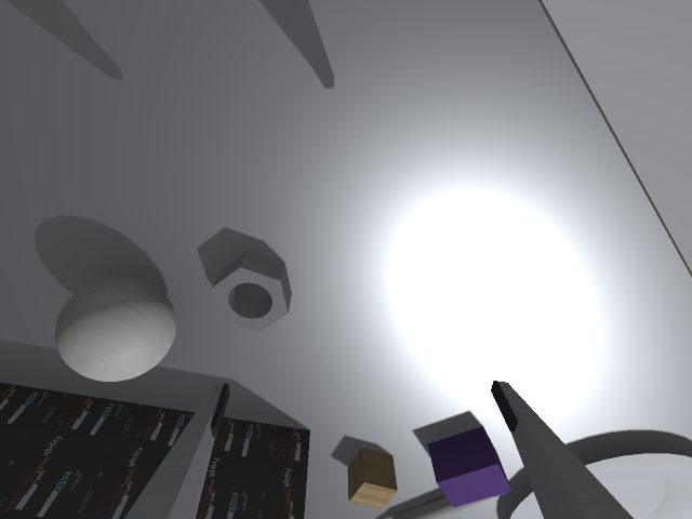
The spot at (376, 483): lateral and vertical shift needed to align the TCP?
21 mm to the right; 193 mm down
Give the end-effector-frame move to the marker, all three parts.
77 mm to the right; 261 mm down; 100 mm forward
Along the hand's own axes, what displacement gets it to the block at (468, 467)?
88 mm to the right; 174 mm down; 82 mm forward
Need depth of the ball from the camera.
183 mm
The cube at (371, 479) vs. the plate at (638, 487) — which is nearer the gripper?
the cube
Would the gripper still be short of the spot at (476, 495) after advancing 40 mm in the direction it points? (yes/no)
yes
What distance along the pointing axis separates the jaws from the spot at (104, 96)?
110 mm
